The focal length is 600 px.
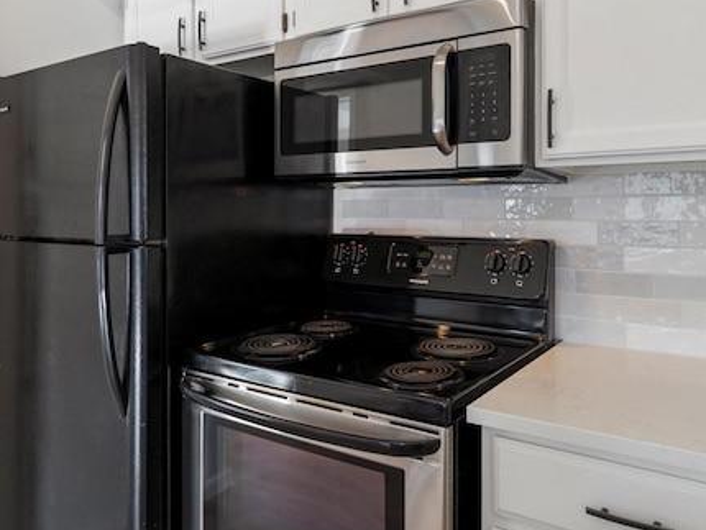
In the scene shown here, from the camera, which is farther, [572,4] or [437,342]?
[437,342]

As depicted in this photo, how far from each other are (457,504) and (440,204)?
38.5 inches

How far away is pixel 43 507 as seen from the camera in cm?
184

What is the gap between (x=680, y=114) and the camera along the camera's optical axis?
1.21 metres

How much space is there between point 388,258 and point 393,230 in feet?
0.43

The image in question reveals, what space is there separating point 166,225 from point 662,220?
1276 millimetres

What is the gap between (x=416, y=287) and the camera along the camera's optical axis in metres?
1.83

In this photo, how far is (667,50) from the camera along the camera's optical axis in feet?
3.99

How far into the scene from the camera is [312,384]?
133cm

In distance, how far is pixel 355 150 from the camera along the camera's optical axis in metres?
1.63

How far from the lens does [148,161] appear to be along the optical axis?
58.8 inches

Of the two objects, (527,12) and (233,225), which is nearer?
(527,12)

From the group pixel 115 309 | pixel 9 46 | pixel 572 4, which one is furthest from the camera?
pixel 9 46

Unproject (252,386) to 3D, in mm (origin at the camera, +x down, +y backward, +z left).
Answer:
(279, -1430, 231)

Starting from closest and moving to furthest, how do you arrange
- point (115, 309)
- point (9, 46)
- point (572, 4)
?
point (572, 4) < point (115, 309) < point (9, 46)

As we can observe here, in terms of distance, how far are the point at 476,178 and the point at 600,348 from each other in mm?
578

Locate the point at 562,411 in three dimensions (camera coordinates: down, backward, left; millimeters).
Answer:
(272, -1117, -393)

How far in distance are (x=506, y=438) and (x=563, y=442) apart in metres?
0.12

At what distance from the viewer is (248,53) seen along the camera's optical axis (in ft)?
6.35

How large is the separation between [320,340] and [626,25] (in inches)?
43.6

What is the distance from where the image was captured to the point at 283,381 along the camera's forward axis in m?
1.37

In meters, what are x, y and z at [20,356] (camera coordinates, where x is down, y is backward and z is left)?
(0.28, -1.92, 1.01)
